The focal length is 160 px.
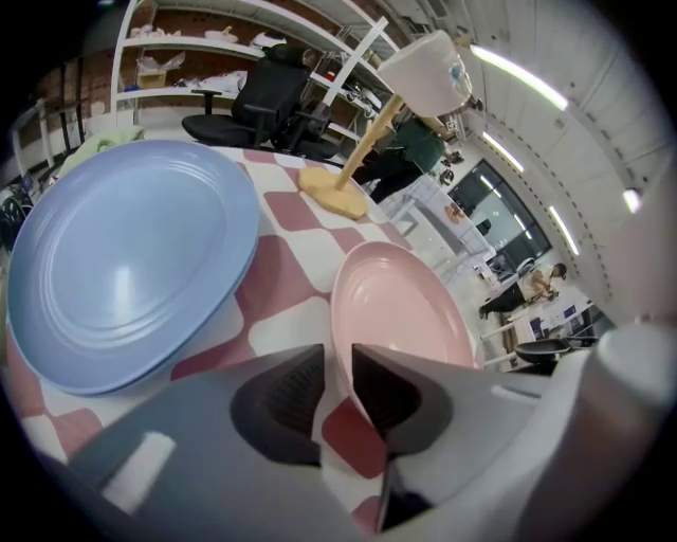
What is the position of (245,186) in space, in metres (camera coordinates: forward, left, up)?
(0.136, 0.096, 0.083)

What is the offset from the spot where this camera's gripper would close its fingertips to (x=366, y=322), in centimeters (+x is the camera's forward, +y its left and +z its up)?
(4.7, -1.8, -0.2)

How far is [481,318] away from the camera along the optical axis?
228.3 cm

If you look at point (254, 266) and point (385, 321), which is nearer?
point (254, 266)

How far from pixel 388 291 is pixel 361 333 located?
79mm

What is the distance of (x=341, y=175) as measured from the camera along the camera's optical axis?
27.4cm

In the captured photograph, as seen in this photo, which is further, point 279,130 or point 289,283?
point 279,130

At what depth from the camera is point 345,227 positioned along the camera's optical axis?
252 mm

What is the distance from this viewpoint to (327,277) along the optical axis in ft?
0.578

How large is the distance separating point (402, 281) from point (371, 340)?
11.5 cm

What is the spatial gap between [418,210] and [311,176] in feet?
3.112

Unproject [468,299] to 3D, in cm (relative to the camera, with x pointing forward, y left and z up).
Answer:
(233.1, -221.4, -53.3)

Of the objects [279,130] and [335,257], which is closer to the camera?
[335,257]

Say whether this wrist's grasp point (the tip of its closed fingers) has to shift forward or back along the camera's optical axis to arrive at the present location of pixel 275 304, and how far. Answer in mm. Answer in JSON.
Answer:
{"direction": "forward", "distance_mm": 21}

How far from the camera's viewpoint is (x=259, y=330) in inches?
4.40

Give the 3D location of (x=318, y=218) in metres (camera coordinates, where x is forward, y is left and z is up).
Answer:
(0.230, 0.034, 0.075)

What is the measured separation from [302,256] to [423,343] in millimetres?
178

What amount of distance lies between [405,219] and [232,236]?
1148mm

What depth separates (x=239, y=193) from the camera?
13.4cm

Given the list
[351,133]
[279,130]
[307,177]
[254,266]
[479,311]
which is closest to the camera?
[254,266]

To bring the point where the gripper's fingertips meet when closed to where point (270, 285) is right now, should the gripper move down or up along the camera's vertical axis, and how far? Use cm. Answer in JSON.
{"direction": "up", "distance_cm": 3.8}

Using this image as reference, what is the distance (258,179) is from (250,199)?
11.5 cm

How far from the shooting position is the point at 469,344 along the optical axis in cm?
17.6

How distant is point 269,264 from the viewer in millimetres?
148

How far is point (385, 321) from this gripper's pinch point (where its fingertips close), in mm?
71

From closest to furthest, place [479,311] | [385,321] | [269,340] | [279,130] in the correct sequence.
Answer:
[269,340]
[385,321]
[279,130]
[479,311]

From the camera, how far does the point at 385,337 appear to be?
156 millimetres
